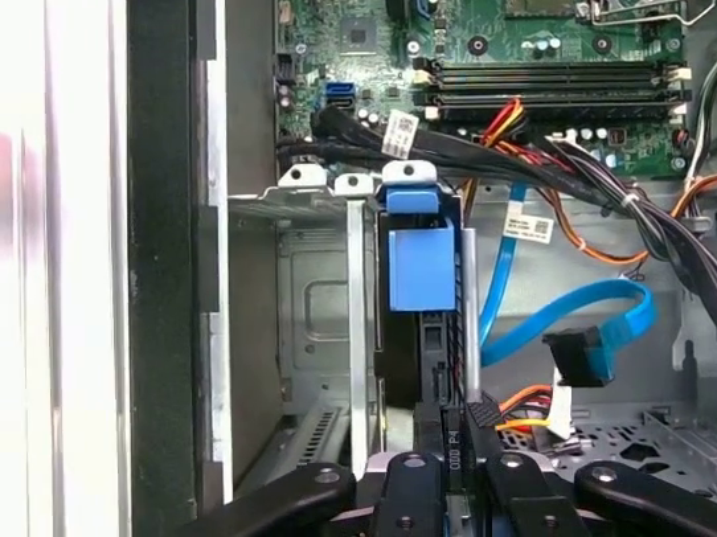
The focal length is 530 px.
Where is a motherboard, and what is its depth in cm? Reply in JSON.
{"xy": [437, 11], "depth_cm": 31.2}
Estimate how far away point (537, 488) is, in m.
0.102
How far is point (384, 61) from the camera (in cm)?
31.0
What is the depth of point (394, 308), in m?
0.167
